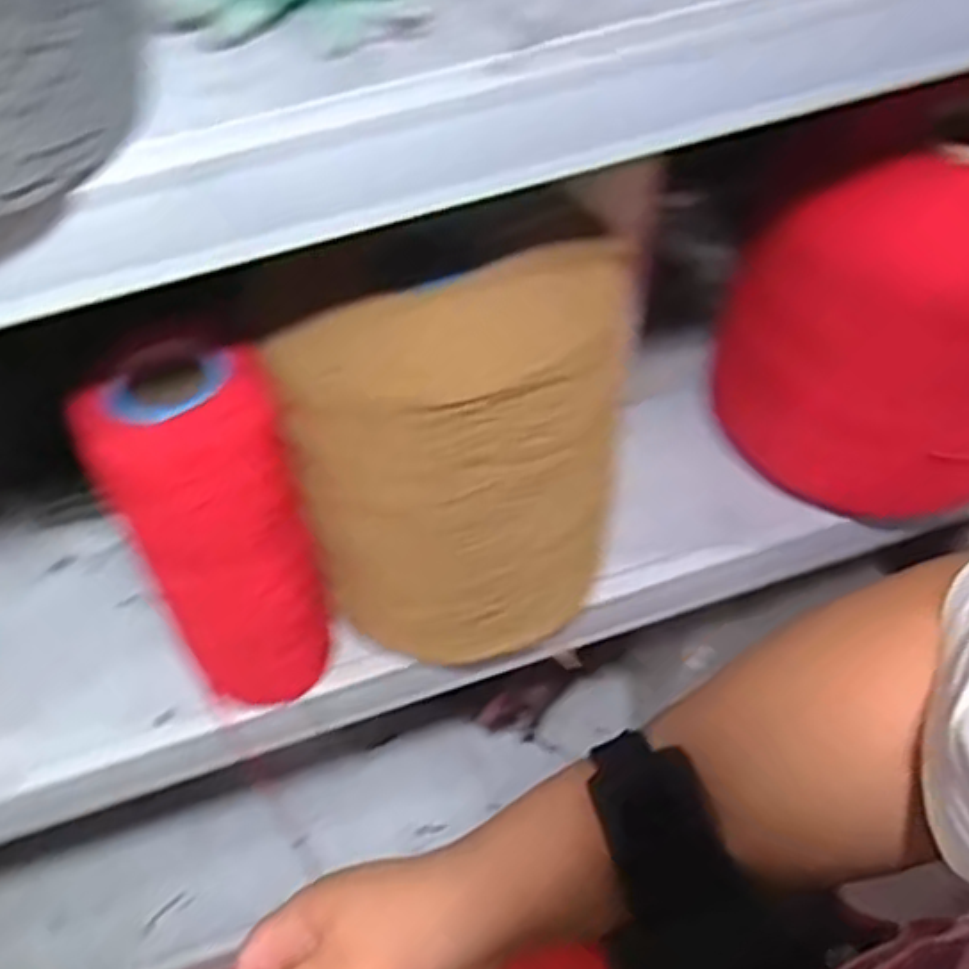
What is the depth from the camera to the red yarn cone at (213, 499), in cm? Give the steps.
Edge pixels: (148, 342), (270, 705)
Physical span across the view ≈ 26.8 cm
Span in pixels = sqrt((270 - 148)^2 + (705 - 342)^2) = 383 px
Focal length ≈ 1050 px
Distance from the camera = focal length * physical span / span in pixels = 1050 * 26.8 / 383 = 73.5 cm
